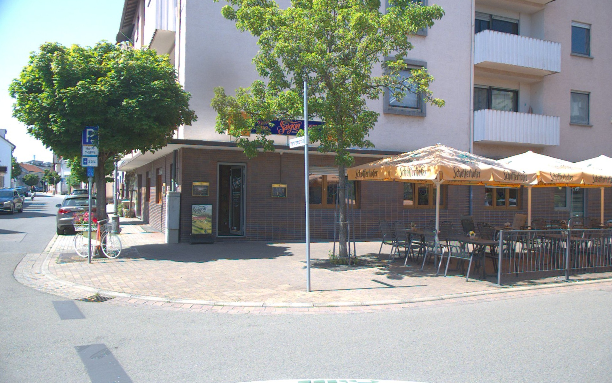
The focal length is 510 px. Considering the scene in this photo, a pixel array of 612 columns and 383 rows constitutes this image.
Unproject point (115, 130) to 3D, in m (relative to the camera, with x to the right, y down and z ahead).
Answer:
(-4.56, -1.29, 12.02)

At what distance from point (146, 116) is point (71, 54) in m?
2.20

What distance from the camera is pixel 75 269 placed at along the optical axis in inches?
433

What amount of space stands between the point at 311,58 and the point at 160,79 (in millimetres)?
4344

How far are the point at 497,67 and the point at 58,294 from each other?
17326 millimetres

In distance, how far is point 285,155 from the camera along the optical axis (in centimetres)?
1669

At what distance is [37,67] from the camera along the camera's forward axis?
11.3 m

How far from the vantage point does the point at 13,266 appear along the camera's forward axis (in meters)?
11.8

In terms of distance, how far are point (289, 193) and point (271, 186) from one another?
2.13 ft

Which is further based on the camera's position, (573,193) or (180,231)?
(573,193)

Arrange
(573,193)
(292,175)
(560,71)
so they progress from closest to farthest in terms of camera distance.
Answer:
1. (292,175)
2. (560,71)
3. (573,193)

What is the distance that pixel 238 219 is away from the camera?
62.4ft

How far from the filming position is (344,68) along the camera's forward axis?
1083cm

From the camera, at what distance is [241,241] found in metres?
15.9

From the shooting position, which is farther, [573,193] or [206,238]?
[573,193]

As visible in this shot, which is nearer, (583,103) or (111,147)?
(111,147)

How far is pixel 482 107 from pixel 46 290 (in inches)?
709

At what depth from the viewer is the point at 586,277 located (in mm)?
11072

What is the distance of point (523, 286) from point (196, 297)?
6078 millimetres

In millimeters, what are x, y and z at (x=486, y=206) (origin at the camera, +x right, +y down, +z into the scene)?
(6836, 672, 20077)

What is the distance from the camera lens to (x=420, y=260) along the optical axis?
12831mm

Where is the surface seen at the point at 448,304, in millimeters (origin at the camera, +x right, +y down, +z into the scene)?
(2252, 1801, 8393)

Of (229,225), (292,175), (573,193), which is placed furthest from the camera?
(573,193)
